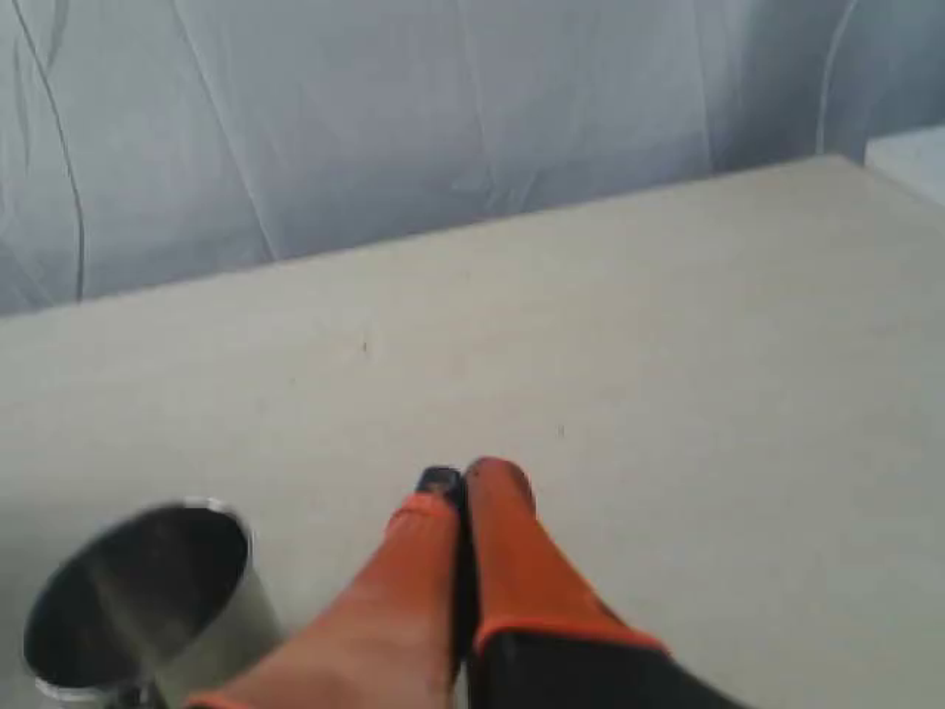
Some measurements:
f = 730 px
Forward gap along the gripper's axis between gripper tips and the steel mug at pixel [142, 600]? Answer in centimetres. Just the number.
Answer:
14.9
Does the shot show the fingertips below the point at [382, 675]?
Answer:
no
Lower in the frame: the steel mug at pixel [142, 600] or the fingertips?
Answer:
the steel mug at pixel [142, 600]
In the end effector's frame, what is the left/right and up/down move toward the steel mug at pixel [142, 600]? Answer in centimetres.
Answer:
left 13.6, down 14.5
